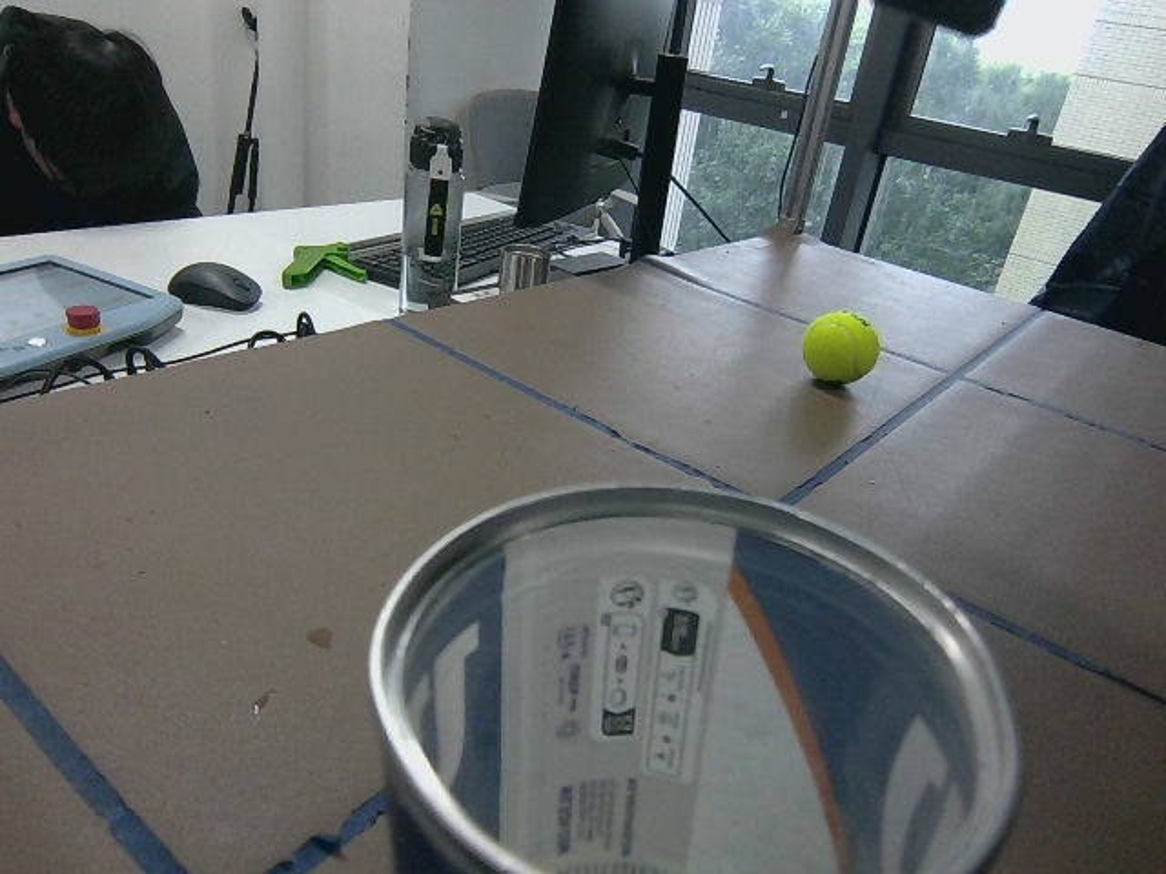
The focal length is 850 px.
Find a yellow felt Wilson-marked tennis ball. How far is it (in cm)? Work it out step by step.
Position in the image: (840, 345)
Edges: (804, 347), (879, 347)
Size in the image = 879 - 804 = 75 px
Physical size ≈ 6.4 cm
Distance from the camera = focal length · physical size / size in the image = 850 · 6.4 / 75 = 72.5 cm
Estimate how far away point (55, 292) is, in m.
0.898
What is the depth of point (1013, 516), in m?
0.603
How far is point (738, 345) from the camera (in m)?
0.842
